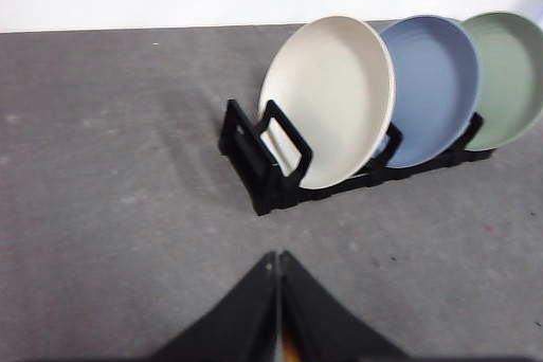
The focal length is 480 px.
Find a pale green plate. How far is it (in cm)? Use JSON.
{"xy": [516, 53], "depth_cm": 66.9}
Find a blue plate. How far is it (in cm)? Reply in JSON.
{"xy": [433, 53], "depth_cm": 61.3}
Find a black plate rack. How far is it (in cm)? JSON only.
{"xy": [273, 191], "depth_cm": 53.0}
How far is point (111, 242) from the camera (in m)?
0.471
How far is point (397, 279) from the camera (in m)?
0.517
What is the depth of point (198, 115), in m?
0.648
